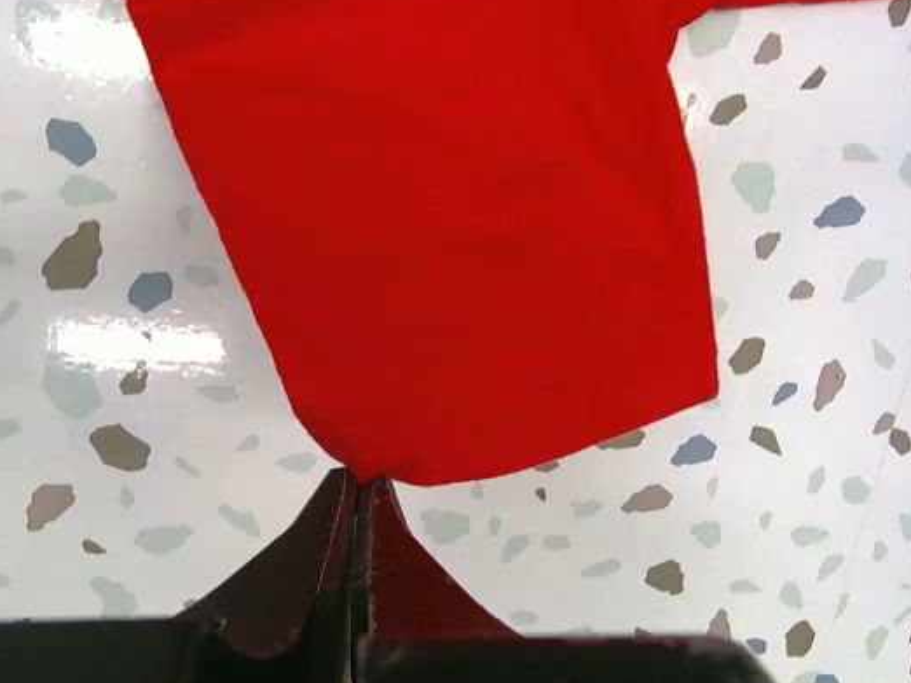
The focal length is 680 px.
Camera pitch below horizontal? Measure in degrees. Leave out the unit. 72
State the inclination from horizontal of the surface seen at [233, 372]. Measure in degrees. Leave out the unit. 0
